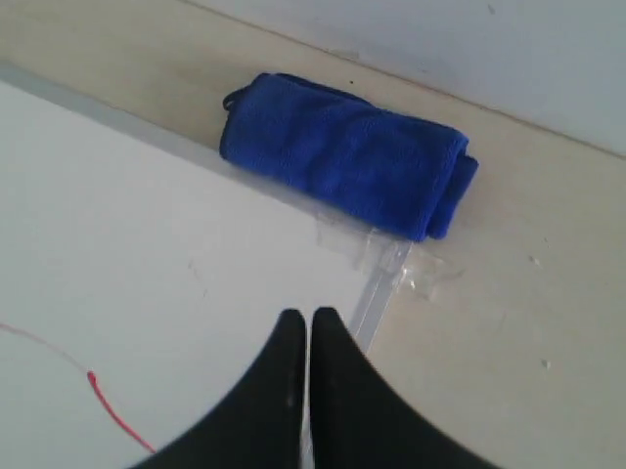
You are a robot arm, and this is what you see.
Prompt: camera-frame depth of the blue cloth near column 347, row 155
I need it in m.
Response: 0.285

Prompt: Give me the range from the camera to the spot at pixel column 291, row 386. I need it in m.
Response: 0.081

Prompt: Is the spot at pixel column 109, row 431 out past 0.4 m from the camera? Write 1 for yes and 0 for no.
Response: 0

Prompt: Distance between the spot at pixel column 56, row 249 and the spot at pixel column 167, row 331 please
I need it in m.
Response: 0.102

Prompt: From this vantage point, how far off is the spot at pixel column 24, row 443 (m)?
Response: 0.301

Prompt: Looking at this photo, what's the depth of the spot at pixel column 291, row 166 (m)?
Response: 0.295

